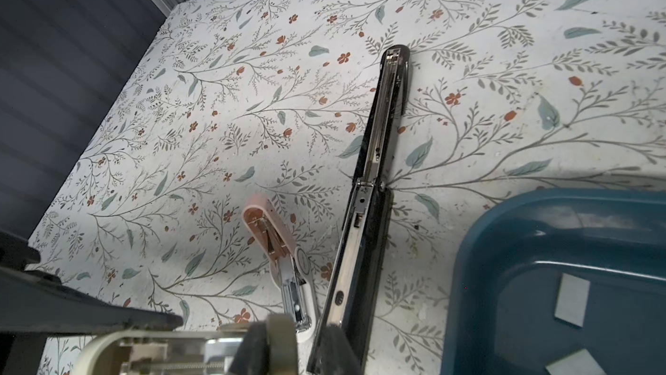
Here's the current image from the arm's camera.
**Question:** Would you be wrong to say the staples is in neither the centre nor the right of the picture?
(A) no
(B) yes
**Answer:** (B) yes

**Question:** Which of the small pink stapler near (271, 237) or the cream stapler near (153, 368) could a straight wire from the camera reach only using the longer length?
(A) the cream stapler
(B) the small pink stapler
**Answer:** (B) the small pink stapler

**Question:** To slide the cream stapler near (153, 368) toward the centre of the photo, which side of it should I push, left or right?
(A) left
(B) right
**Answer:** (A) left

**Question:** In a horizontally mirrored copy of this shot, the staples sits on which side of the long black stapler near (379, 139), left or right?
(A) left
(B) right
**Answer:** (A) left

**Question:** Is the long black stapler near (379, 139) inside a full-height crop that spans from the image's left edge to the gripper?
(A) no
(B) yes
**Answer:** (A) no

**Question:** On a slide of this picture viewed from its reverse side, which way from the small pink stapler near (271, 237) is the cream stapler near (153, 368), right or left?
(A) right
(B) left
**Answer:** (A) right

